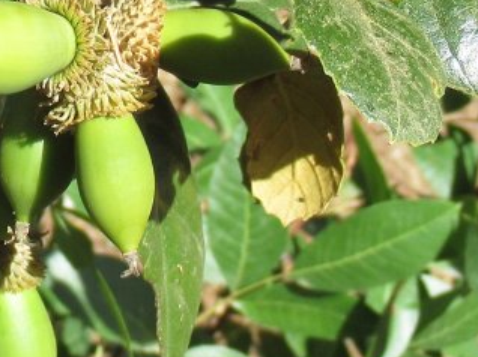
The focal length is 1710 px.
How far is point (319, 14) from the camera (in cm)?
24.7
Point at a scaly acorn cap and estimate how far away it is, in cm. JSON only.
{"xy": [102, 51], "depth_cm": 26.4}
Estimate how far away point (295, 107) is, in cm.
28.6
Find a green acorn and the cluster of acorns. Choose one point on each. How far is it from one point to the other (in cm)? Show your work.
Green acorn: pixel (116, 180), depth ~ 25.3 cm
Cluster of acorns: pixel (77, 129), depth ~ 26.0 cm
Offset across the image ~ 0.9 cm
Depth offset = 26.0 - 25.3 = 0.7 cm
Total distance = sqrt(offset across the image**2 + depth offset**2) = sqrt(0.9**2 + 0.7**2) = 1.1 cm
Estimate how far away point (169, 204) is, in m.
0.29
